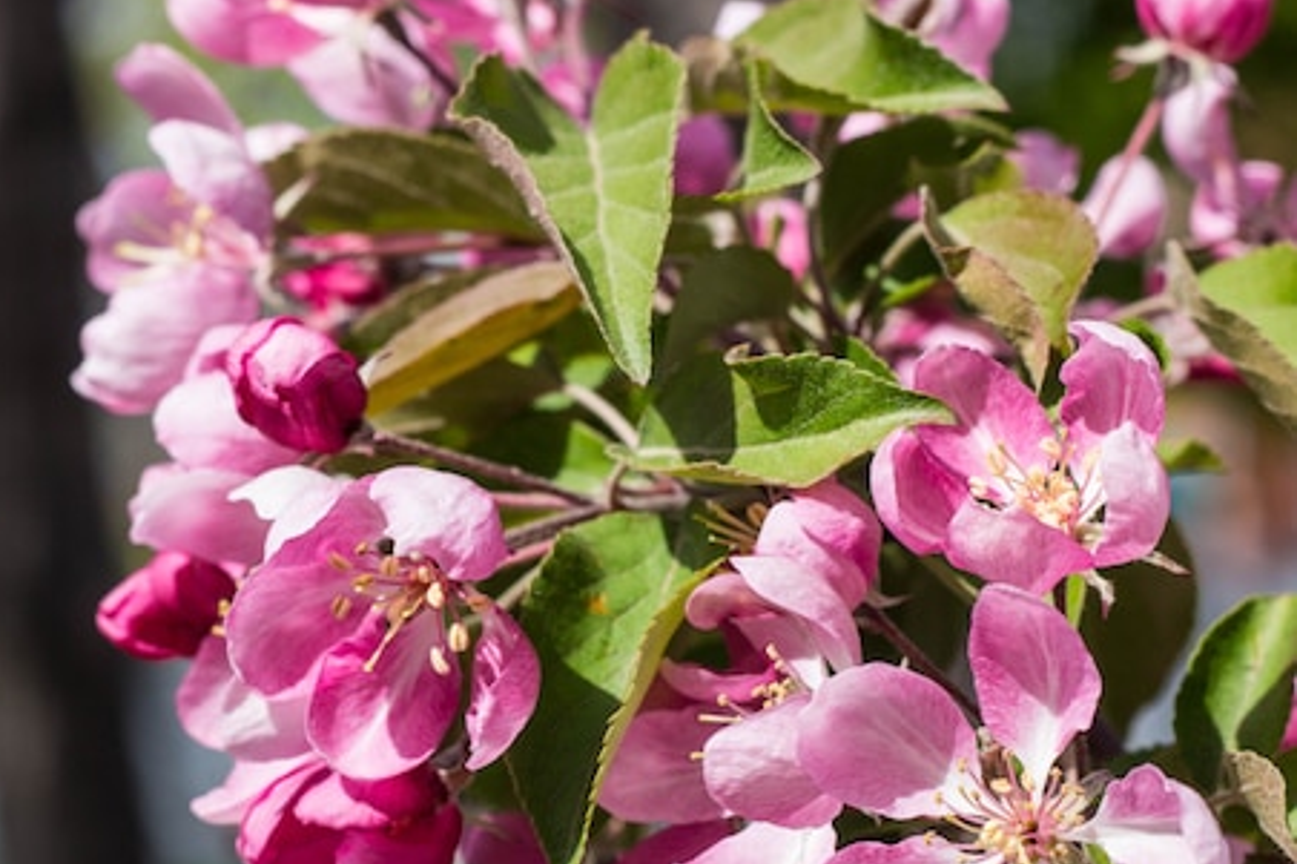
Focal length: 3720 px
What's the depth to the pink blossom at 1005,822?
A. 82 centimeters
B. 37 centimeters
B
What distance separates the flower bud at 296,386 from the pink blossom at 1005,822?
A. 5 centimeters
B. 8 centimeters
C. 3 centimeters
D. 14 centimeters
B
